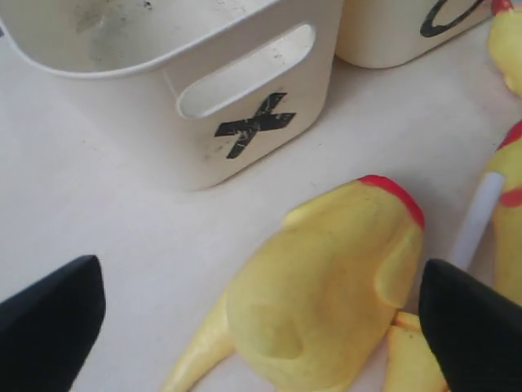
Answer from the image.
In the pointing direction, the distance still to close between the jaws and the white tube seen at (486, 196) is 11.7 centimetres.
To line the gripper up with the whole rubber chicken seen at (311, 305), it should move 2.2 centimetres to the right and 4.7 centimetres down.
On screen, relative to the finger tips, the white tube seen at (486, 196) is higher.
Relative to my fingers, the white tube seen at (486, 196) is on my right.
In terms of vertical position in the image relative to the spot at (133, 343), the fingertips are further up.
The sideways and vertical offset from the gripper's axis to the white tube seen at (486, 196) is 13.0 centimetres to the right and 2.1 centimetres down.
